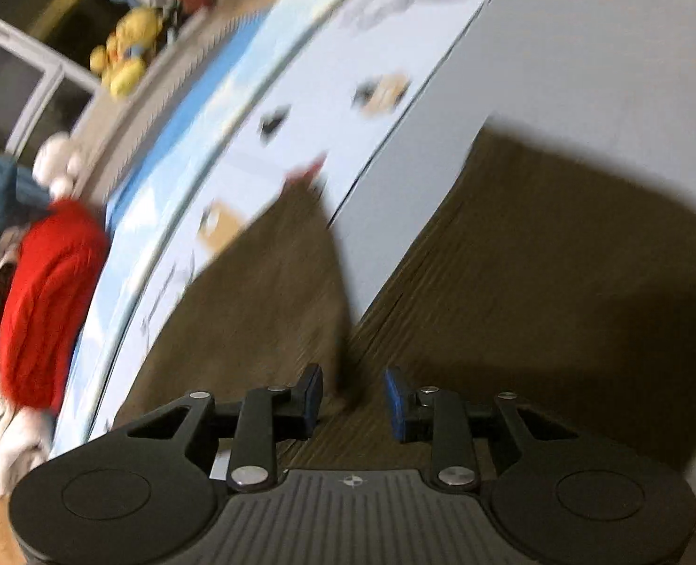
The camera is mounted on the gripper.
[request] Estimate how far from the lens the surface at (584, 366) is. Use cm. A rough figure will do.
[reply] That's 16 cm.
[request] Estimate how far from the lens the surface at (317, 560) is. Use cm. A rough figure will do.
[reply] That's 4 cm.
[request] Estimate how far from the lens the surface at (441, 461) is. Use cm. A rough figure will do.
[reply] That's 6 cm.
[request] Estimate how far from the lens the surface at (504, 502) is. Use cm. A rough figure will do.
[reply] That's 5 cm.
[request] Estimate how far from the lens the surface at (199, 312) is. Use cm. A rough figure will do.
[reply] That's 38 cm.
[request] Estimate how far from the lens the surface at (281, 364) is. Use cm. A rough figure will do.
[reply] That's 28 cm.
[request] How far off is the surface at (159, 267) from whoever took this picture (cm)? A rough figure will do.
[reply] Looks like 51 cm.
